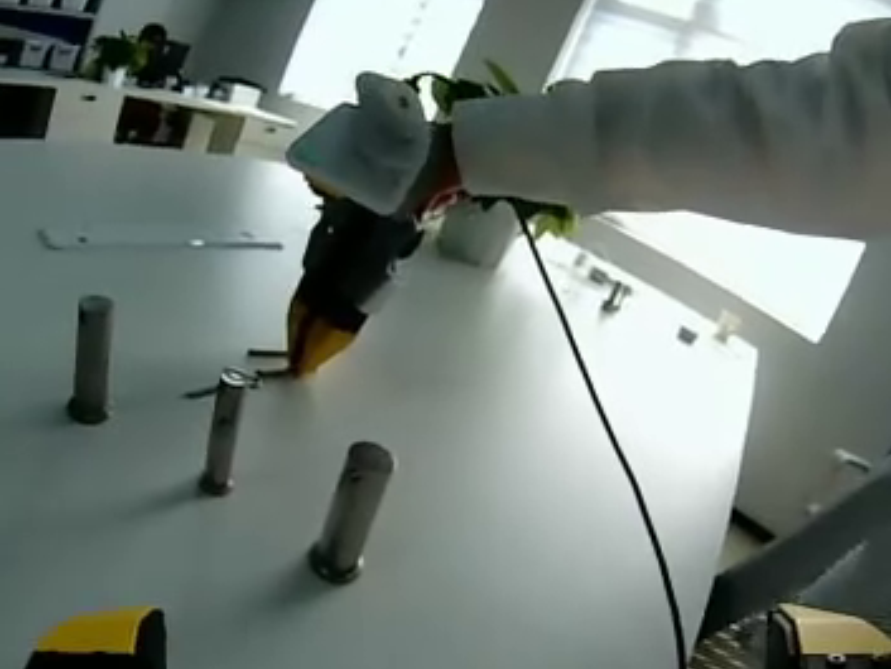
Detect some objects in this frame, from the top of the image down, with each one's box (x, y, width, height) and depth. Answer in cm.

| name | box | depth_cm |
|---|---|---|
| green potted plant | [93, 33, 56, 55] | 223.4 |
| green potted plant | [406, 61, 172, 207] | 89.1 |
| white cabinet | [45, 81, 79, 63] | 197.2 |
| metal cylinder | [68, 295, 46, 129] | 23.2 |
| metal cylinder | [199, 369, 51, 126] | 21.4 |
| metal cylinder | [310, 442, 84, 141] | 20.1 |

